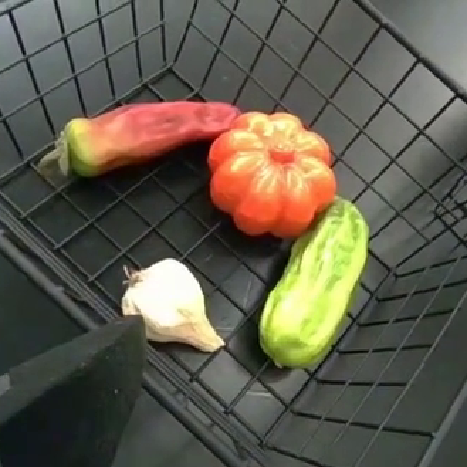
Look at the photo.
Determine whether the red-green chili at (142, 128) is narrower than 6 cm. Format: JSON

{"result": true}

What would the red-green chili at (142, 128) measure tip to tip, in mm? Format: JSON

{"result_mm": 125}

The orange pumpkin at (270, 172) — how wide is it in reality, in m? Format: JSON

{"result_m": 0.074}

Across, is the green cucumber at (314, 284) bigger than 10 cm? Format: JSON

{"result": false}

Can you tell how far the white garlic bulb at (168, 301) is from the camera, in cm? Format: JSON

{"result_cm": 24.5}

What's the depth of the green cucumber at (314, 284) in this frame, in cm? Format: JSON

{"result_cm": 26.2}

